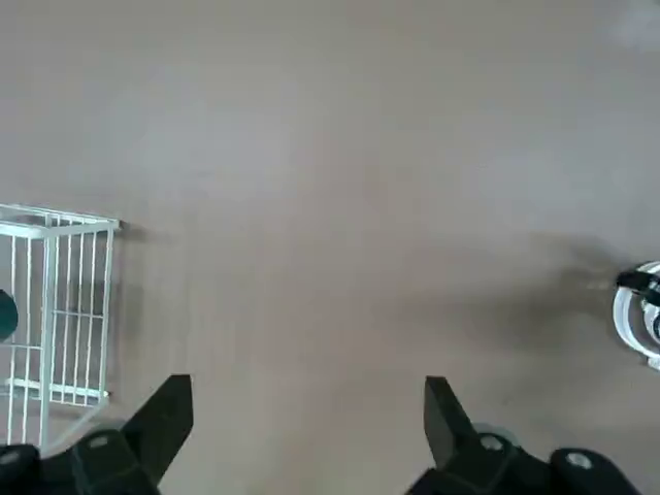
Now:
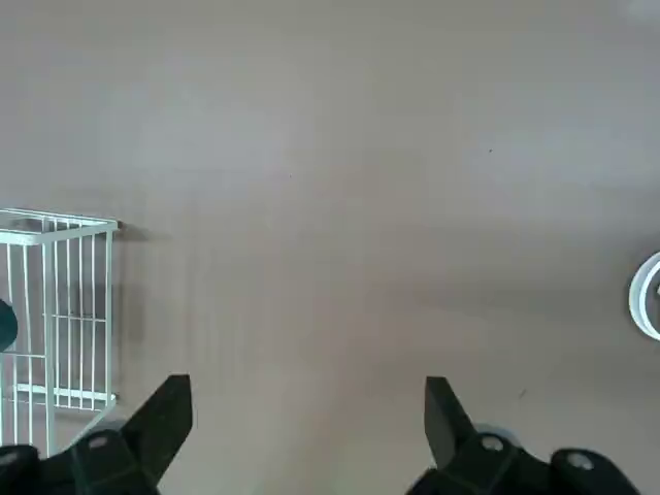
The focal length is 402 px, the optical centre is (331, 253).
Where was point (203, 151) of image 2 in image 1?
[206, 154]
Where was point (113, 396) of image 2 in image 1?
[106, 393]
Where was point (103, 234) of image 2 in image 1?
[104, 232]
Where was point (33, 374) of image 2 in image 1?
[30, 370]
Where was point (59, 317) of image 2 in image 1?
[57, 312]
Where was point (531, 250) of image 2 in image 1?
[522, 260]
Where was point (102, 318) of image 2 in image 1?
[100, 314]
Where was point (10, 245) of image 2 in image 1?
[16, 238]
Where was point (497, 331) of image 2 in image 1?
[487, 339]
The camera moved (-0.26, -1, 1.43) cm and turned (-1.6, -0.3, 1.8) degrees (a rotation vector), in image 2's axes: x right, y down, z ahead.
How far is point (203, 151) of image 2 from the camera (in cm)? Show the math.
Same point in image 1: (206, 154)
Lens distortion: small
With the camera's turn undone = (206, 154) rotated by (1.6, 0.3, -1.8) degrees = (204, 146)
Shift in y = 146 - 151 = -5 px, too small to triangulate
Depth by eye ≈ 58.5 cm
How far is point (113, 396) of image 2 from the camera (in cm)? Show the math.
Same point in image 1: (106, 393)
Lens distortion: small
With the camera's turn undone = (106, 393) rotated by (1.6, 0.3, -1.8) degrees = (115, 387)
Shift in y = 387 - 396 = -9 px, too small to triangulate
Depth by eye ≈ 64.5 cm
